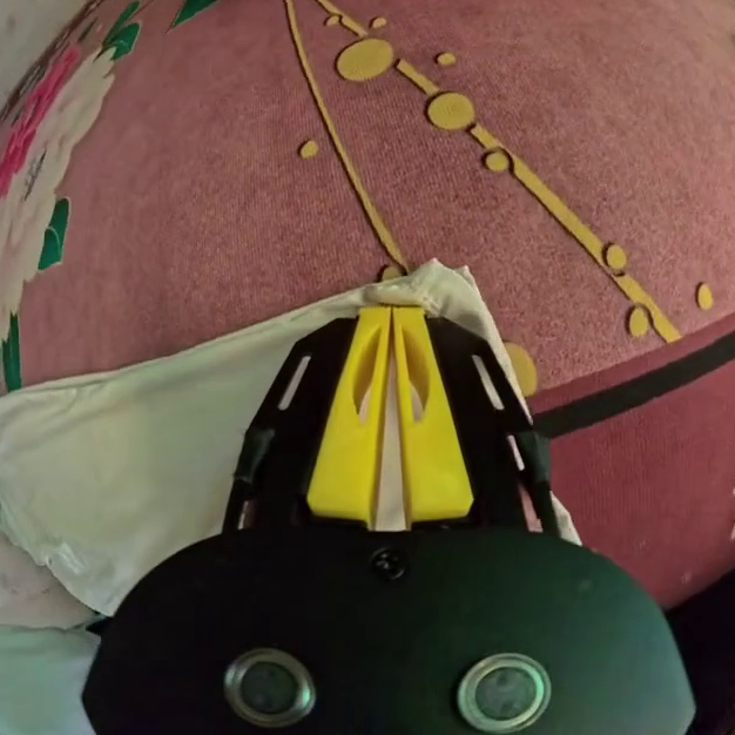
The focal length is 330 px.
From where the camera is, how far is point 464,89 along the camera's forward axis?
212 mm

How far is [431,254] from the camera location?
8.97 inches

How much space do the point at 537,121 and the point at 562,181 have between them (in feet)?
0.200

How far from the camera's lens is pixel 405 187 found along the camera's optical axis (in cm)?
23.1

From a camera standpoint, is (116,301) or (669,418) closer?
(669,418)

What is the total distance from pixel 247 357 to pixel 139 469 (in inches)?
7.95

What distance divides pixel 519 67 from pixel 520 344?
0.256 m

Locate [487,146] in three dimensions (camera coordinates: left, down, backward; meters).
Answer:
(-0.096, -0.174, -0.211)

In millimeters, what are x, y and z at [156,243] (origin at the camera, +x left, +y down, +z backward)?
(236, -127, -304)

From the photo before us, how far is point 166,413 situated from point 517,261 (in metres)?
0.337

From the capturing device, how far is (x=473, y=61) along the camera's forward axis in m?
0.207

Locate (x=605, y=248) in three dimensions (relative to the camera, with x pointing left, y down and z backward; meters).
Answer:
(-0.177, -0.082, -0.192)

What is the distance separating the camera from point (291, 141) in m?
0.259

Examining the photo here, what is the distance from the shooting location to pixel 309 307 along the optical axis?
0.250 metres

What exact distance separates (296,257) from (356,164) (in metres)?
0.095

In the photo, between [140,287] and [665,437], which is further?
[140,287]

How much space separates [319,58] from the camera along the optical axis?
0.252 metres

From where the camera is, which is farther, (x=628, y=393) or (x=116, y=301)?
(x=116, y=301)

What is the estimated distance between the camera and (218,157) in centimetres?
28.3

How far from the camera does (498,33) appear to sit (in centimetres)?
19.6

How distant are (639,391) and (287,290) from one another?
0.288 metres
